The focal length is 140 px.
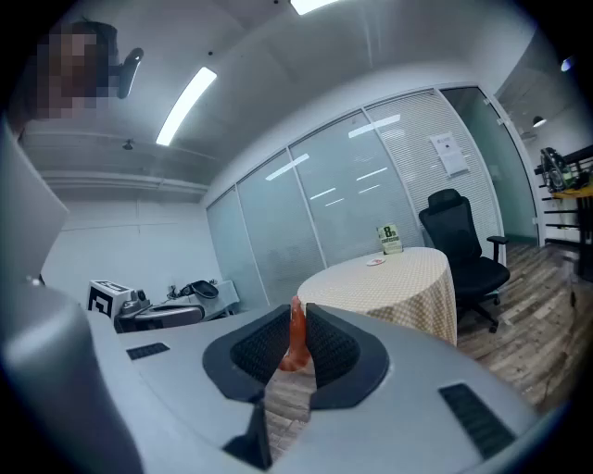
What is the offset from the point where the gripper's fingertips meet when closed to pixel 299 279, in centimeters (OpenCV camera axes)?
(3.6, 51.4, 168.9)

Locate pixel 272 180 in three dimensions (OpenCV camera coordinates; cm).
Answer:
(-34.4, -77.1, 186.5)

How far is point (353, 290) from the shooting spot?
0.666m

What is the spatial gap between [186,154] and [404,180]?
3577mm

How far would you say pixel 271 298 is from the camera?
2049mm

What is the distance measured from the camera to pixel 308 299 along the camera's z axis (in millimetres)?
735

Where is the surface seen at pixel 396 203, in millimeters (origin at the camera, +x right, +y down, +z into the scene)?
(1013, -339, 1249)

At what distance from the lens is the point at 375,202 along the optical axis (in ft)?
4.401

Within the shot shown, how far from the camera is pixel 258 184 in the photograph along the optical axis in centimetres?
197.7

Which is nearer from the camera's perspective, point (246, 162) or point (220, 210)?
point (246, 162)

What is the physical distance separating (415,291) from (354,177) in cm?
132.2

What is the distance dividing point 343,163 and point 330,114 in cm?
73.2

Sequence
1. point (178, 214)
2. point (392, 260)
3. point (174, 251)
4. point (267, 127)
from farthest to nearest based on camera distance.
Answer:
1. point (178, 214)
2. point (174, 251)
3. point (267, 127)
4. point (392, 260)

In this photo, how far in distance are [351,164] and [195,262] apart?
2.954m

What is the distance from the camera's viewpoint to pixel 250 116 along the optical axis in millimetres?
1960

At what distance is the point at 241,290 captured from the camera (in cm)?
234.9

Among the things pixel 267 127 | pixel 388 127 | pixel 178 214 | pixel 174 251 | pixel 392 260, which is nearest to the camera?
pixel 392 260

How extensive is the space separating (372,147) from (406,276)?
1.406m

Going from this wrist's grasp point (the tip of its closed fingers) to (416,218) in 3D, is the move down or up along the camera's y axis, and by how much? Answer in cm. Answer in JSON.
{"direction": "up", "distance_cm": 23.5}

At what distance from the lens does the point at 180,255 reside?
6.858 ft

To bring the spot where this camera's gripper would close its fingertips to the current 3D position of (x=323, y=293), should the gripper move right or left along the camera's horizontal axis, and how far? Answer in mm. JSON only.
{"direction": "right", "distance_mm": 155}

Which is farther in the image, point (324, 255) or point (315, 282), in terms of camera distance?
point (324, 255)

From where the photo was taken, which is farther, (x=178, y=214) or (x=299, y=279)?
(x=178, y=214)

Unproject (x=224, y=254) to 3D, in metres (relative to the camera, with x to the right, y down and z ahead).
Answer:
(-1.376, 0.342, 2.466)

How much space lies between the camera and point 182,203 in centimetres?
234.2

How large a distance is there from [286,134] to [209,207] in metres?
2.055

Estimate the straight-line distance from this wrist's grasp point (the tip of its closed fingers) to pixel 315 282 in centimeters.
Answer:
95.6
